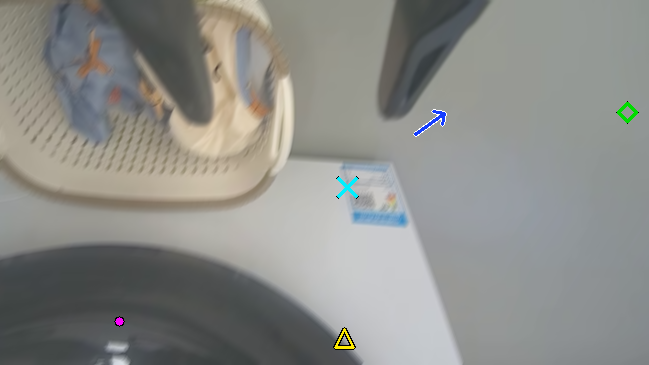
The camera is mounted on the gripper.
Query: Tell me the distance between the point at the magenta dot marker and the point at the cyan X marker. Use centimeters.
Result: 29.9
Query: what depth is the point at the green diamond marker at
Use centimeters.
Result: 58.8
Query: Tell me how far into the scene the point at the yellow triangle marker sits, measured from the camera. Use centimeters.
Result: 37.4
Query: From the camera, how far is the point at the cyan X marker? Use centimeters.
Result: 53.4
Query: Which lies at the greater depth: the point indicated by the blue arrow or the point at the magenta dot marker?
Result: point indicated by the blue arrow
